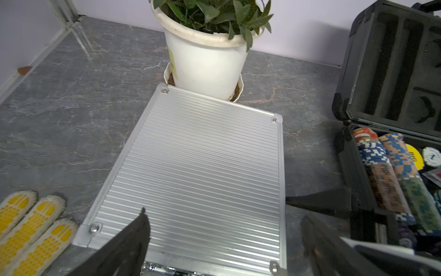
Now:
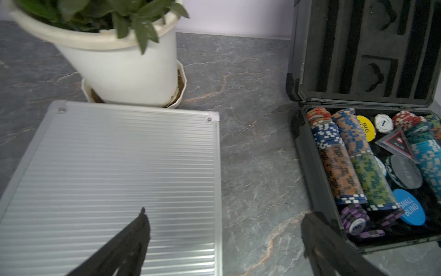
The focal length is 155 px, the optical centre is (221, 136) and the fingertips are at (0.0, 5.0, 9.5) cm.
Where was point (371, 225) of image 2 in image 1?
[417, 249]
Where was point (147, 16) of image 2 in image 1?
[252, 26]
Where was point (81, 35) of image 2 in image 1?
[202, 34]
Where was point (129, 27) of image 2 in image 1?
[236, 33]
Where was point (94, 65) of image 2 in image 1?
[194, 58]
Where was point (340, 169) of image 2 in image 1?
[387, 186]
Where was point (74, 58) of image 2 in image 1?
[180, 50]
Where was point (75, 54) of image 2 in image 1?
[184, 48]
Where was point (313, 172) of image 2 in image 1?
[357, 184]
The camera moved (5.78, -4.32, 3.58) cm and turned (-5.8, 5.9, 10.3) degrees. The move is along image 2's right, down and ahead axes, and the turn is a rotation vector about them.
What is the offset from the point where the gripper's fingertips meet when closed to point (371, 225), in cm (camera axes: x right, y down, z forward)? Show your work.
In image 1: (417, 249)
Lens distortion: small
Corrected for the turn = (417, 249) rotated by (5.8, -5.9, -10.3) degrees = (385, 187)
Disparity in y = 187 − 225 = -38 px
Pixels from centre = 187 − 136 = 51 px
Depth = (focal length × move down − pixels from centre × move ahead) / disparity = (155 × (-4.32) − 51 × 3.58) / (-38) = (-669.6 − 182.58) / (-38) = -852.18 / (-38) = 22.4 cm
Right of the camera ≈ 21.7 cm
Down from the camera ≈ 12.2 cm
From the fingertips = (right, down, depth) − fingertips = (21.7, 12.2, 22.4) − (0.0, 5.0, 9.5) = (21.7, 7.2, 12.9) cm
Between the fingers? no
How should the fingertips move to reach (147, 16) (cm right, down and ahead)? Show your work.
In image 1: (252, 26)
Lens distortion: small
Corrected for the turn = (252, 26) rotated by (5.8, -5.9, -10.3) degrees = (215, -1)
Disparity in x = 215 − 147 = 68 px
Pixels from centre = 215 − 221 = -6 px
Depth = (focal length × move right − pixels from centre × move ahead) / disparity = (155 × 5.78 − (-6) × 3.58) / 68 = (895.9 − (-21.48)) / 68 = 917.38 / 68 = 13.5 cm
Right of the camera ≈ -6.5 cm
Down from the camera ≈ -9.7 cm
From the fingertips = (right, down, depth) − fingertips = (-6.5, -9.7, 13.5) − (0.0, 5.0, 9.5) = (-6.5, -14.7, 4.0) cm
Between the fingers? no
